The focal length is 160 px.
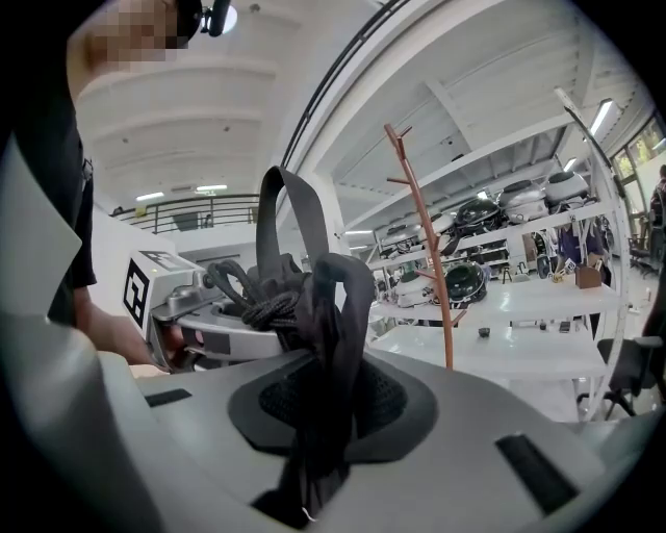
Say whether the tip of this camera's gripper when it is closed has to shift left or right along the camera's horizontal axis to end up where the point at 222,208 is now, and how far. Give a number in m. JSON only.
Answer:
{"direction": "left", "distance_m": 2.964}

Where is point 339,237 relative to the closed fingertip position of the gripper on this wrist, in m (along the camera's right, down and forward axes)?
(0.059, -0.394, 1.610)

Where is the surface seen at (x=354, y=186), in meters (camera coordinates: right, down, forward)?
(0.375, -1.592, 2.851)

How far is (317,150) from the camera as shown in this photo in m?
1.58

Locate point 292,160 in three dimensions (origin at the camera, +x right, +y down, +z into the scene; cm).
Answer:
(-59.8, -153.5, 195.0)

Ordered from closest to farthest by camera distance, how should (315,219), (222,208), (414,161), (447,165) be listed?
1. (315,219)
2. (447,165)
3. (414,161)
4. (222,208)

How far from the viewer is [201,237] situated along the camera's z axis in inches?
119.77

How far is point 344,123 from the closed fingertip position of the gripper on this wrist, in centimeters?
175.1

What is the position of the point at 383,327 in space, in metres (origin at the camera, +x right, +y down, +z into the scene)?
(0.815, 0.987, 2.506)

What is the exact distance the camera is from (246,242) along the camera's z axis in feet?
11.62

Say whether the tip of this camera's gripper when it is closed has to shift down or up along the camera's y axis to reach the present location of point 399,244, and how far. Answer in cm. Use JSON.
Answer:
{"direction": "up", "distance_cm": 25.4}

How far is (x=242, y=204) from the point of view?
381.4cm

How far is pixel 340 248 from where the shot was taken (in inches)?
68.52

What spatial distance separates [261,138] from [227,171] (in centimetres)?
150.3

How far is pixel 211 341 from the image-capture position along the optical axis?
10.5 centimetres

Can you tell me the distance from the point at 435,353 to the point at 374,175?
2.79 meters

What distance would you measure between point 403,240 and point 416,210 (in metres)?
0.62

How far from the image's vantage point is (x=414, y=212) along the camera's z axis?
1.59 meters

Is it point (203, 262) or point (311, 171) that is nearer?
point (311, 171)

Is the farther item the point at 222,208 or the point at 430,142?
the point at 222,208

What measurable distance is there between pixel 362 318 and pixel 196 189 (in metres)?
6.05

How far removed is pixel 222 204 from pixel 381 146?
395.6cm

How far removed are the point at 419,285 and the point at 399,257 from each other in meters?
0.31

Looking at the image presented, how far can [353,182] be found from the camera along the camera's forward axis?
8.831 feet

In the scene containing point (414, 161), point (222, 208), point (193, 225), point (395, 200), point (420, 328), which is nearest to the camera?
point (395, 200)

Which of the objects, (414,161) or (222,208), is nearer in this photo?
(414,161)

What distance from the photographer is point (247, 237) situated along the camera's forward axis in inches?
140.34
